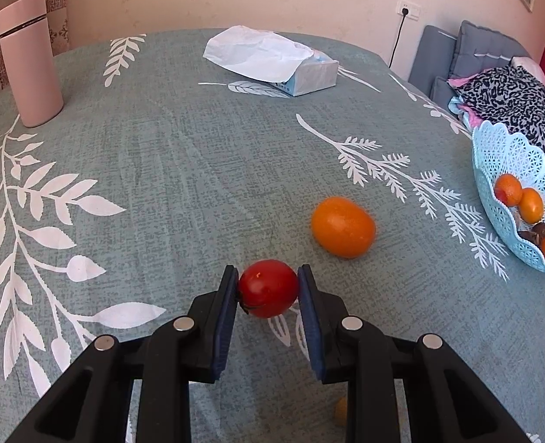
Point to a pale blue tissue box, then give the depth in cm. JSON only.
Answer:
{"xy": [270, 61], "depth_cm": 26.5}

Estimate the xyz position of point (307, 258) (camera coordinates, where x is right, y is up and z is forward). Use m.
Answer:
(0.022, -0.023, 0.168)

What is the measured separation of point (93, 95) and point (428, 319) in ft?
1.351

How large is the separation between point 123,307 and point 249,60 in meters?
0.282

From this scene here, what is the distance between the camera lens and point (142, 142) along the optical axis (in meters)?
0.211

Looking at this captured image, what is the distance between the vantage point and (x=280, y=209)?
18.9 cm

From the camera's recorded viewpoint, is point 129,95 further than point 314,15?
No

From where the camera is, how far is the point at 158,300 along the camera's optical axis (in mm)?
135

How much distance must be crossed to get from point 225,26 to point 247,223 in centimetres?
99.4

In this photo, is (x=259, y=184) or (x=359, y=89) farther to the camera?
(x=359, y=89)

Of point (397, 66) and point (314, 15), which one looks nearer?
point (314, 15)

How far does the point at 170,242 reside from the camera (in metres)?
0.159

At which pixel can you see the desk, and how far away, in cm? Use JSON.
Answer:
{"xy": [166, 187], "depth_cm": 18.5}

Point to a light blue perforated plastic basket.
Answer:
(501, 179)

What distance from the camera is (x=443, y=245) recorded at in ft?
0.619

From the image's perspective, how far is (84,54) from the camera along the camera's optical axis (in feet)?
0.994

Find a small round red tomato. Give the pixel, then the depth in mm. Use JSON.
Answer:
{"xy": [268, 287], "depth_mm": 109}

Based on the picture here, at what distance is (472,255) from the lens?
0.187 m

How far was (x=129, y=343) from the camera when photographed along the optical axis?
0.231 feet

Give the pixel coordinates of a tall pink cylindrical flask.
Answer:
(30,59)

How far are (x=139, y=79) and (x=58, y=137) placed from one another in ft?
0.460

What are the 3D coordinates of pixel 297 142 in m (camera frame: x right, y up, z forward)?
(0.023, 0.072, 0.240)
